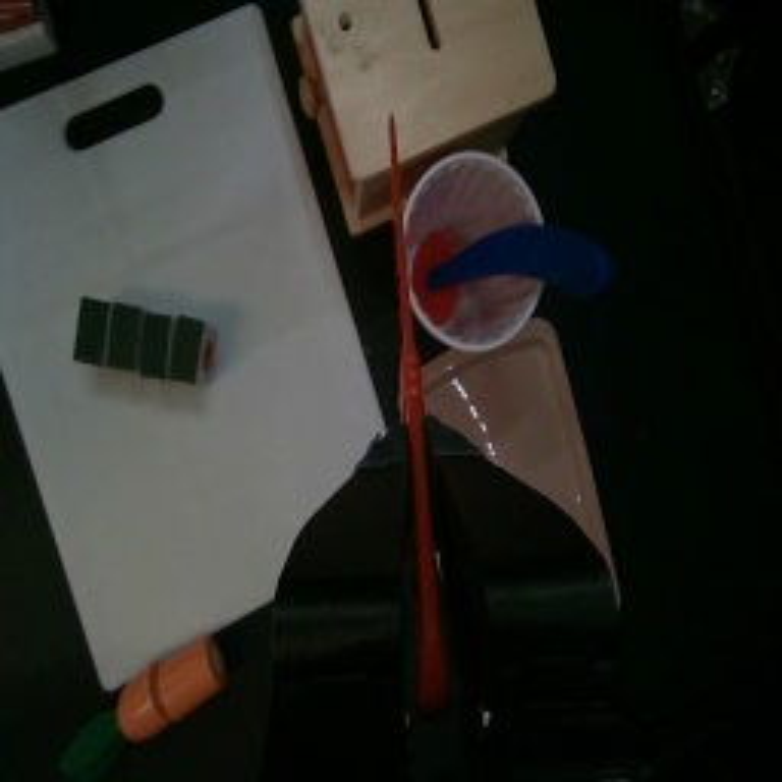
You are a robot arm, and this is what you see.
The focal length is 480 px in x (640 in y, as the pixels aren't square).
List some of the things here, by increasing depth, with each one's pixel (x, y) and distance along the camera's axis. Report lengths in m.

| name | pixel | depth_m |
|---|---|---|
| blue handled utensil | [569, 261] | 0.290 |
| wooden box | [453, 74] | 0.318 |
| white plastic cup | [465, 197] | 0.361 |
| white cutting board | [175, 514] | 0.394 |

